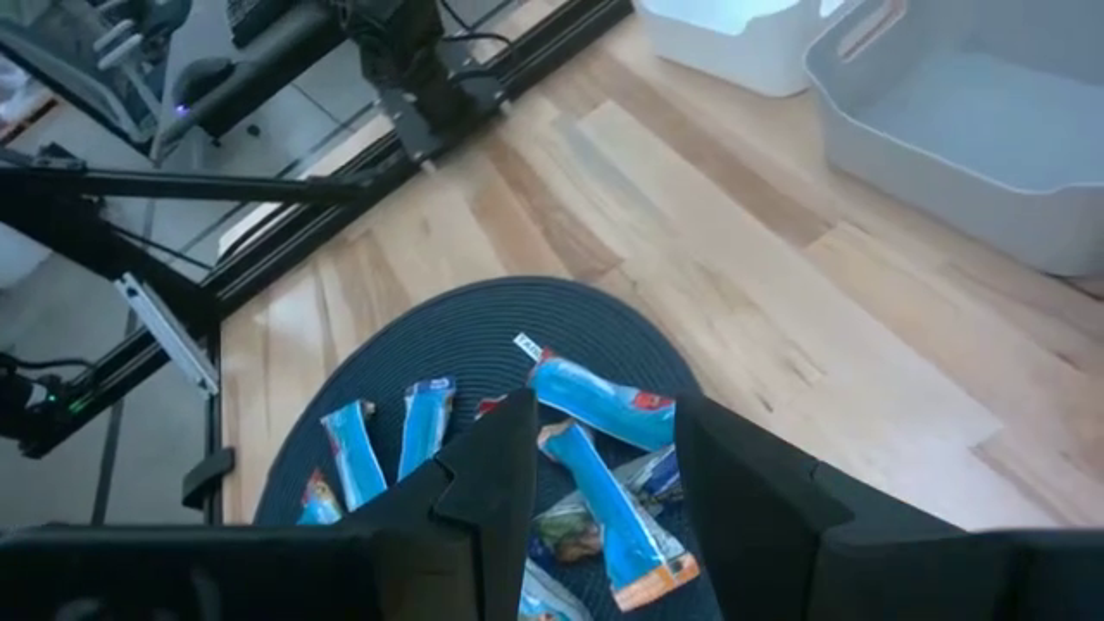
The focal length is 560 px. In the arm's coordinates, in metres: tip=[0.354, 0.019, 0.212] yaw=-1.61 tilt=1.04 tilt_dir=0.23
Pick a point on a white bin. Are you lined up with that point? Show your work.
White bin: pixel (742, 40)
Going straight down, the gripper lands at: (764, 592)
Gap right in the picture: about 0.070 m, ignoring height (the point only appears left of the landing spot because of the viewpoint)
Gap up in the picture: about 0.366 m
Picture right, in the arm's axes = (cos(yaw), sin(yaw)) = (cos(-1.61), sin(-1.61)) = (-0.039, -0.999)
Picture up, in the arm's axes = (-sin(yaw), cos(yaw)) = (0.999, -0.039)
Move = gap right * picture right + gap up * picture up = 0.070 * (-0.039, -0.999) + 0.366 * (0.999, -0.039) = (0.363, -0.084) m
New position = tip + move = (0.354, 0.019) + (0.363, -0.084) = (0.717, -0.065) m
Distance to move = sqrt(0.363^2 + (-0.084)^2) = 0.373 m
Lined up (within 0.02 m)? 0.373 >= 0.02, so no
